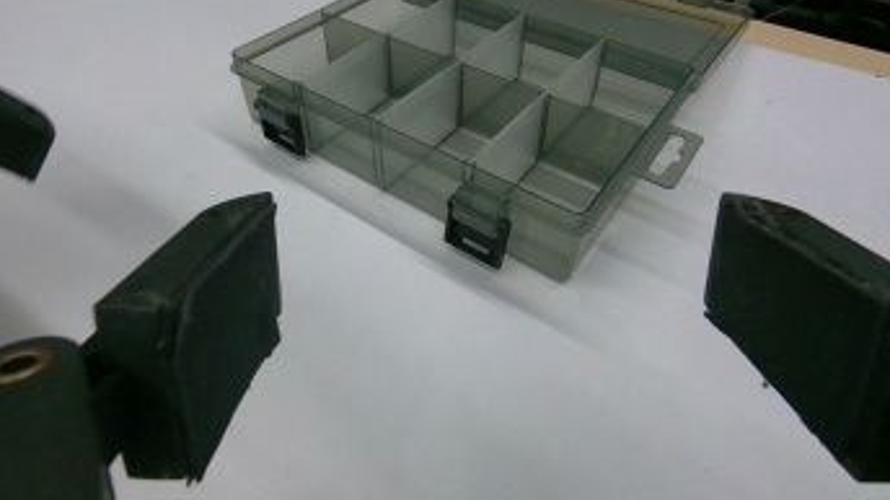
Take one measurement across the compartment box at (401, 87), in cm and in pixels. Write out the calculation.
Physical size ≈ 22.2 cm
Opposite edges: (237, 50), (691, 152)
Size in the image = √((691 − 237)² + (152 − 50)²) = 465 px
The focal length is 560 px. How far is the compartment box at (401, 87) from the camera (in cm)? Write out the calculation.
Distance = focal length × physical size ÷ size in the image = 560 × 22.2 ÷ 465 = 26.7 cm
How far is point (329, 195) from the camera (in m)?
0.266
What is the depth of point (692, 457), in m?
0.178
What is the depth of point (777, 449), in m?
0.180
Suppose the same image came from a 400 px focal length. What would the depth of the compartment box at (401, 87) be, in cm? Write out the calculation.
Distance = focal length × physical size ÷ size in the image = 400 × 22.2 ÷ 465 = 19.1 cm
